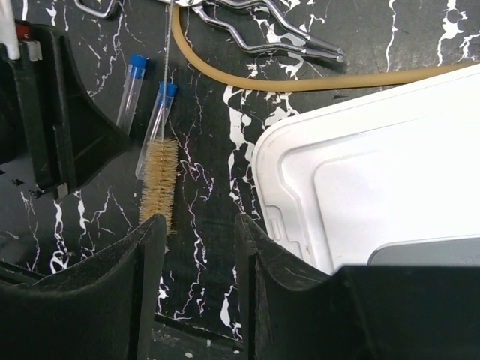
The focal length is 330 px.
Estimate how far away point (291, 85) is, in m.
0.219
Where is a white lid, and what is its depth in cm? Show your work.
Pixel: (396, 166)
Opposite edges: (388, 90), (419, 240)
Span in the image = √((419 - 388)² + (240 - 90)²) = 153 px
Physical span ≈ 9.1 cm
Depth = focal length × physical span / span in the image = 330 × 9.1 / 153 = 19.6 cm
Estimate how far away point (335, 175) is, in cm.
20.6
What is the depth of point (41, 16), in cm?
30.4
